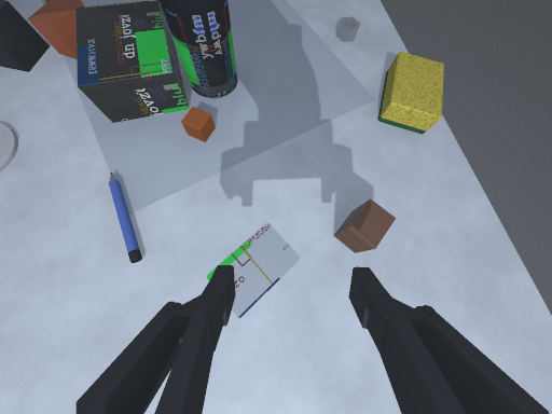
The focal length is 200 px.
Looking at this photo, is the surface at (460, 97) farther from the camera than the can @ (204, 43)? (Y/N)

Y

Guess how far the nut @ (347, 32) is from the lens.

approximately 12.7 inches

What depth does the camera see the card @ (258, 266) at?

approximately 8.4 inches

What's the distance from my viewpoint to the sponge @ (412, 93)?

approximately 10.4 inches

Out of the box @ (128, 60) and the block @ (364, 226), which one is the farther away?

the box

